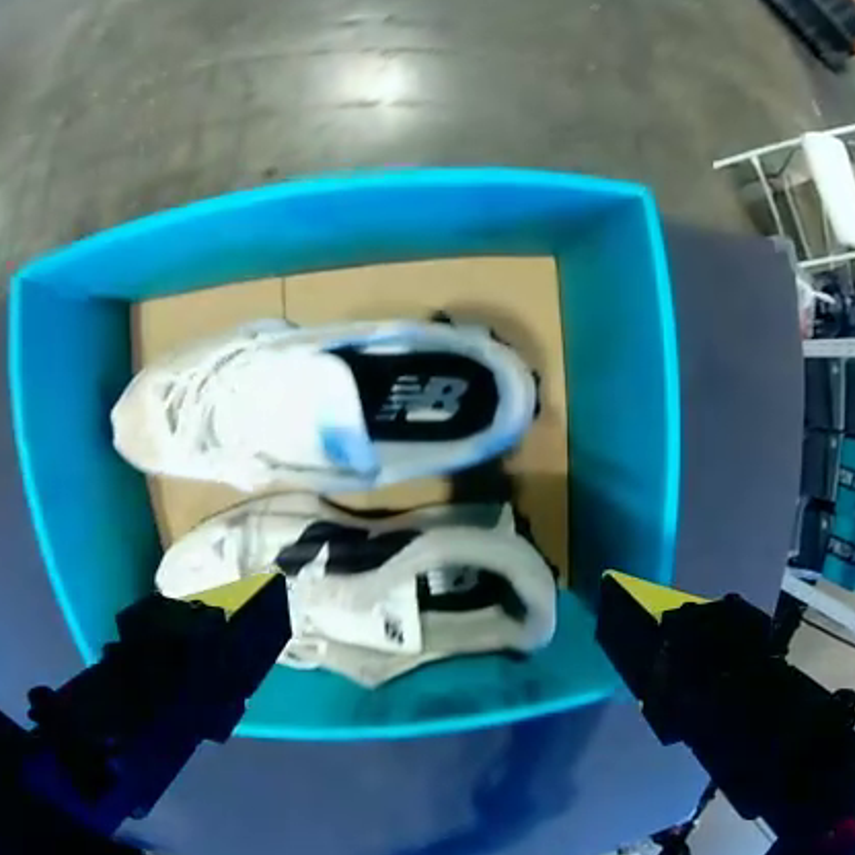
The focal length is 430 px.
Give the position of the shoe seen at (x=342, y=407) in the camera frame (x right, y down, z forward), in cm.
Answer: (-4.7, -0.6, 19.4)
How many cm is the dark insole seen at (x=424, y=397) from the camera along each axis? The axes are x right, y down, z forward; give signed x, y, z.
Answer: (-1.4, -1.5, 27.4)
